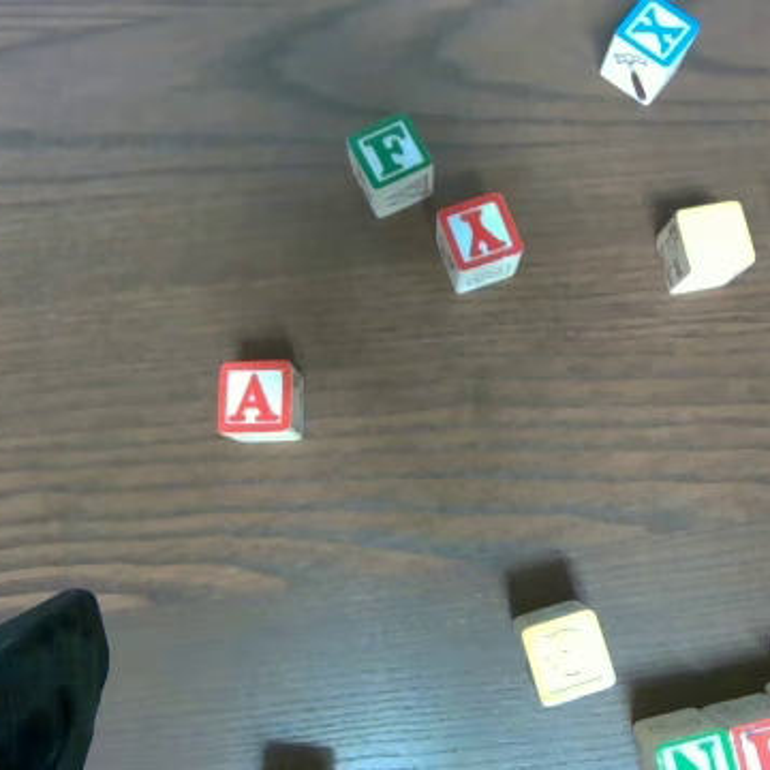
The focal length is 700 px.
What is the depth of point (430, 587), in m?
0.305
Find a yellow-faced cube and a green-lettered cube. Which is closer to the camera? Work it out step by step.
Yellow-faced cube: at (561, 629), depth: about 27.2 cm
Green-lettered cube: at (390, 152), depth: about 31.1 cm
Depths: 27.2 < 31.1
Closer: yellow-faced cube
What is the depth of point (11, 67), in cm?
35.2
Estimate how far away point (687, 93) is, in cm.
35.3
